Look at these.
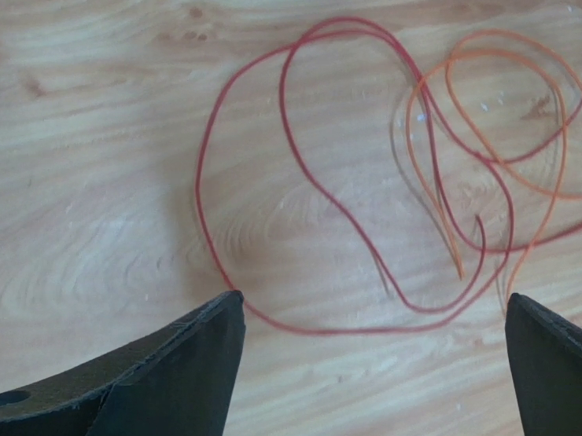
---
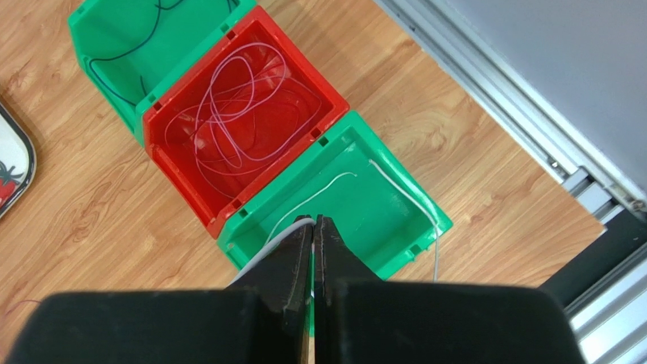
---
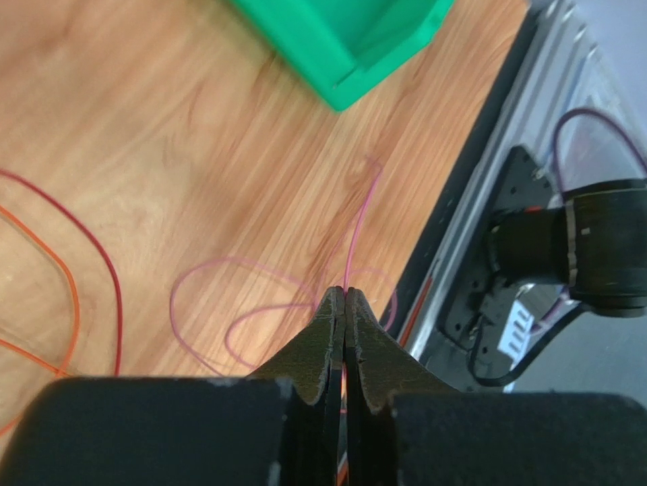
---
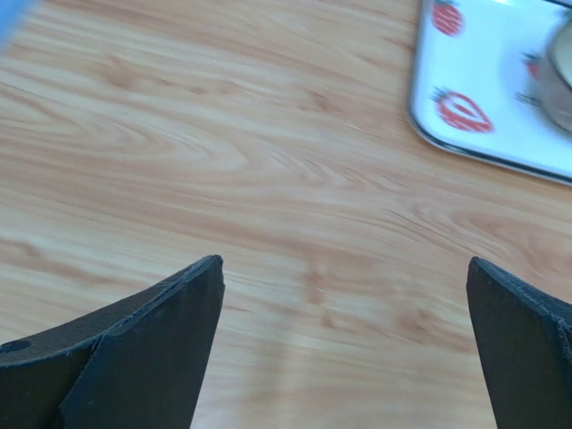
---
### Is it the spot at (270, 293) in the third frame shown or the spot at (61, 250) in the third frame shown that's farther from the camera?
The spot at (270, 293) in the third frame shown.

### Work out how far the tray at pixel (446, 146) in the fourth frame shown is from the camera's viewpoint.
About 39.1cm.

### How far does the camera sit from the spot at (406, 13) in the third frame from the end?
About 39.1cm.

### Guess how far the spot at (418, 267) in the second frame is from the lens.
About 36.2cm.

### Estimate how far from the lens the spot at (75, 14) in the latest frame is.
About 44.8cm.

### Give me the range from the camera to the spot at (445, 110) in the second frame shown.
About 36.2cm.

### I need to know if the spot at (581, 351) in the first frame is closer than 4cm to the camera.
Nope.

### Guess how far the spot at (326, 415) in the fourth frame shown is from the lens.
About 30.4cm.

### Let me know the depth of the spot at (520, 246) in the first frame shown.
About 29.2cm.

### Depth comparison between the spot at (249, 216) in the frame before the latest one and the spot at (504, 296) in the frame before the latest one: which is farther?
The spot at (504, 296) in the frame before the latest one.

